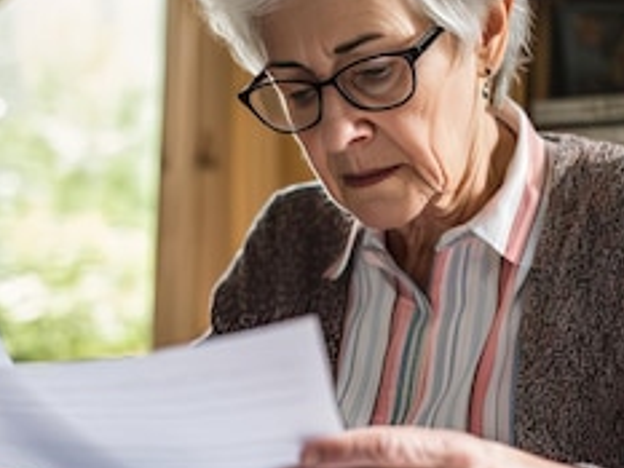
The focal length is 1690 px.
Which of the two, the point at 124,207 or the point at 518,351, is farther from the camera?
the point at 124,207

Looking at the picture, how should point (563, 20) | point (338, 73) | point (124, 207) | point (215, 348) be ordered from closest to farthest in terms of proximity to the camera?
point (215, 348), point (338, 73), point (563, 20), point (124, 207)

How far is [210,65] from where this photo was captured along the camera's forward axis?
9.05 feet

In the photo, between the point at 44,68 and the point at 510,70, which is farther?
the point at 44,68

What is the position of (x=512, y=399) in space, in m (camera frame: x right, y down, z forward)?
(0.17, 0.14, 1.45)

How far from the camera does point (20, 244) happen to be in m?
3.39

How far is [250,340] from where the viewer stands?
32.0 inches

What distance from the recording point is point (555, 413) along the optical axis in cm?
140

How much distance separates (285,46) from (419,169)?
16cm

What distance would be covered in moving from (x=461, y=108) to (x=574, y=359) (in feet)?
0.85

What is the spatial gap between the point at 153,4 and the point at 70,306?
622 mm

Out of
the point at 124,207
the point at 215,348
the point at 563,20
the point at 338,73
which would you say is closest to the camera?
the point at 215,348

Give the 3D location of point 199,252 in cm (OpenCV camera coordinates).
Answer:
(-18, 3, 275)

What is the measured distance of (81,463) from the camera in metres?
1.02

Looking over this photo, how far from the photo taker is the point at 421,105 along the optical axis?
146 centimetres

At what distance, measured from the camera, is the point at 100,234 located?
336 centimetres

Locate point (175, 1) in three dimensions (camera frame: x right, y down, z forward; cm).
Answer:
(-23, -39, 282)

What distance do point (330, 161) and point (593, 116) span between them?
3.43 ft

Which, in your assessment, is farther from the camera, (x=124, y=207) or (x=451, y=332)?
(x=124, y=207)

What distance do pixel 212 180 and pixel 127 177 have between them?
636 millimetres

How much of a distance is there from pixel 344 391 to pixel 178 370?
0.73 m

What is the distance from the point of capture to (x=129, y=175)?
10.9 feet

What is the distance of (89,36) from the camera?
11.0 ft
